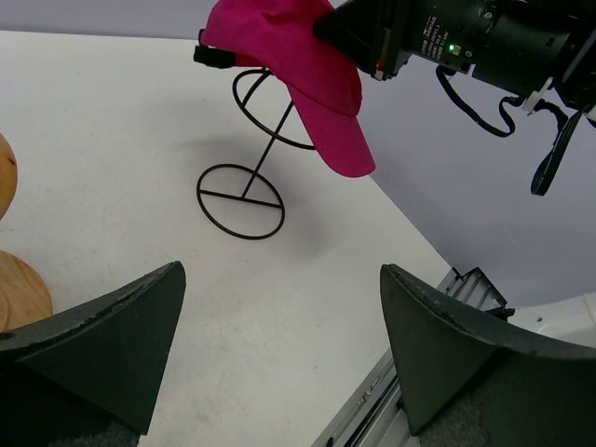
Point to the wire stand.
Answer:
(250,185)

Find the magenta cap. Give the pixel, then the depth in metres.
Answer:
(298, 55), 0.356 metres

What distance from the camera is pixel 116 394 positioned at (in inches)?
3.66

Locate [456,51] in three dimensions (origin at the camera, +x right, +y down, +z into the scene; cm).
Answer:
(12.3, -13.4, 27.7)

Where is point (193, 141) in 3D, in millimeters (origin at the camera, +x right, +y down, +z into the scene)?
(-165, -139, 585)

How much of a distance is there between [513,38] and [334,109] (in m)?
0.166

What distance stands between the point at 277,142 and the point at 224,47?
327 mm

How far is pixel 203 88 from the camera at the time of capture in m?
0.679

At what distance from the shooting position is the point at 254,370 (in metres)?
0.419

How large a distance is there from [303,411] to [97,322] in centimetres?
38.7

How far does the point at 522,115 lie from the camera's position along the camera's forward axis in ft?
2.100

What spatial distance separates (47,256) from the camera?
1.240 feet

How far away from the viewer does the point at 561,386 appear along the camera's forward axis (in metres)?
0.048

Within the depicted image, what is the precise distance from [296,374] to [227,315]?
11.0 centimetres

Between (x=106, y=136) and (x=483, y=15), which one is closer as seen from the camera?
(x=483, y=15)

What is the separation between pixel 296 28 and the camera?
351 millimetres

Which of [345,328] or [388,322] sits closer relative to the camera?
[388,322]

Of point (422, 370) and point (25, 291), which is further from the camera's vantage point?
point (25, 291)

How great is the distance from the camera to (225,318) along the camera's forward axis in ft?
1.438
